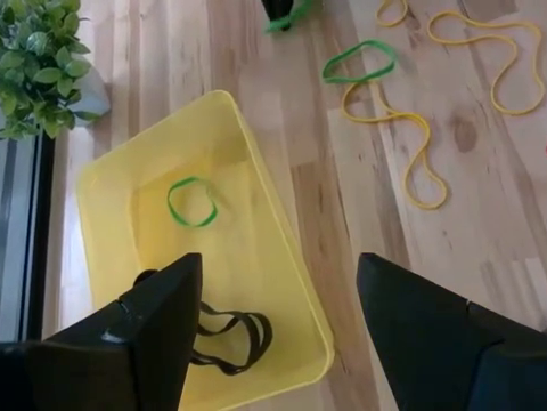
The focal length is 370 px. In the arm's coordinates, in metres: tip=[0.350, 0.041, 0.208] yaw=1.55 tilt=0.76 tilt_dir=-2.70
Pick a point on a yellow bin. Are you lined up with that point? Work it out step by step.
Yellow bin: pixel (199, 144)
Spot straight below the gripper: (373, 309)
Offset right in the image ≈ -0.161 m
Offset up in the image ≈ 0.172 m
Image right, in the arm's axes = (cos(yaw), sin(yaw)) = (cos(1.55), sin(1.55)) = (0.021, 1.000)
Image up, in the arm's axes = (-sin(yaw), cos(yaw)) = (-1.000, 0.021)
Move = offset right × image right + offset up × image up = -0.161 × (0.021, 1.000) + 0.172 × (-1.000, 0.021) = (-0.175, -0.157) m
Goal = tip + move = (0.350, 0.041) + (-0.175, -0.157) = (0.175, -0.116) m
Length of the move = √((-0.175)² + (-0.157)²) = 0.235 m
Lined up (within 0.02 m)? 0.235 ≥ 0.02, so no
